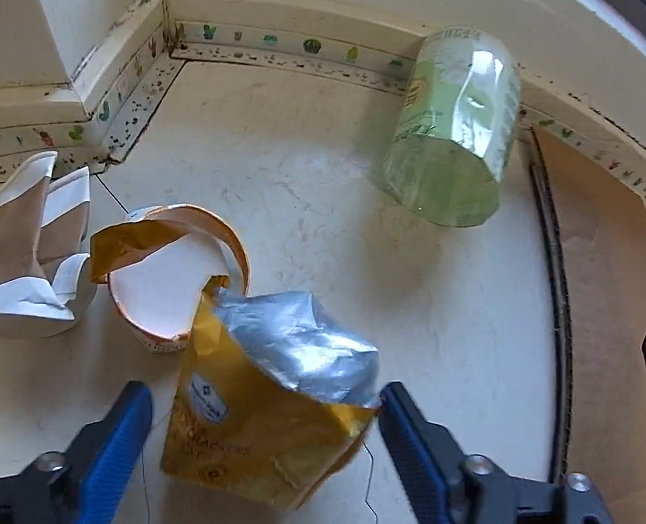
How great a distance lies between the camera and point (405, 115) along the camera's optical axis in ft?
0.52

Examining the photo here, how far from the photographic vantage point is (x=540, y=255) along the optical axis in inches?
7.72

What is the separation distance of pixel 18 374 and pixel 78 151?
0.11 meters

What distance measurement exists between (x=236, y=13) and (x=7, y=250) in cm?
18.3

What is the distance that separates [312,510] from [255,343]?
0.280ft

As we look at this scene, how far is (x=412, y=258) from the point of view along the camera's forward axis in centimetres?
17.5

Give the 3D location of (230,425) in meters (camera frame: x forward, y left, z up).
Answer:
(0.082, 0.021, -0.039)

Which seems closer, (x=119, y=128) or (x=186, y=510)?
(x=186, y=510)

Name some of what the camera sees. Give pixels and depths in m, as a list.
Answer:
- green plastic cup (452, 134): 0.138 m
- crumpled gold foil snack pouch (262, 427): 0.082 m
- flattened brown-and-white paper cup (32, 256): 0.097 m
- torn paper cup (170, 298): 0.120 m

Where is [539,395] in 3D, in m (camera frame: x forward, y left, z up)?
(0.162, -0.113, -0.064)

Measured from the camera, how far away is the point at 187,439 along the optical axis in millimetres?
85

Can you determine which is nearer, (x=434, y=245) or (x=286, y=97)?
(x=434, y=245)

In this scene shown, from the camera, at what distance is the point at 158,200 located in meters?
0.16

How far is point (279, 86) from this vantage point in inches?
8.07

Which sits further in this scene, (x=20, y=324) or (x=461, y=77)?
(x=461, y=77)

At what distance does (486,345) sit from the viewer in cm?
16.6

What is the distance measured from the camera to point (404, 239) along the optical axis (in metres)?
0.18

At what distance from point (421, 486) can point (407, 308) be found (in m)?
0.10
